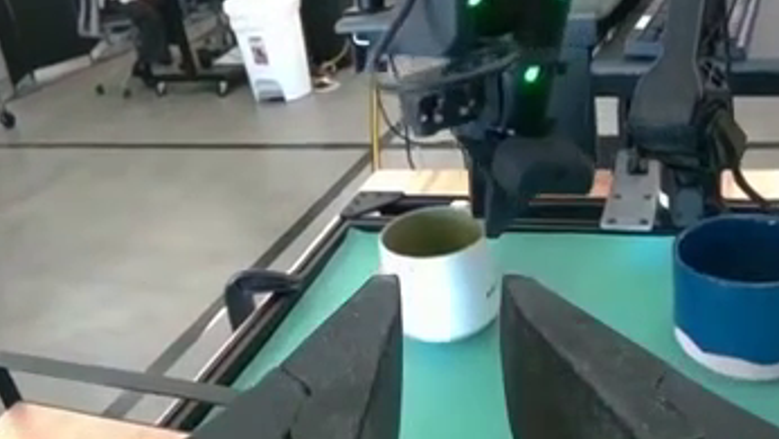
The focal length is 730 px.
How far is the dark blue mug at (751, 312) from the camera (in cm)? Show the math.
True span ≈ 12.5 cm
Endpoints: (751, 217), (751, 379)
Span in pixels = 379 - 217 = 162 px
Distance = focal length · true span / span in pixels = 730 · 12.5 / 162 = 56.3 cm
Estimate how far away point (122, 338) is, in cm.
239.1
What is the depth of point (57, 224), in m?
3.360
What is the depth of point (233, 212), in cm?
312.1
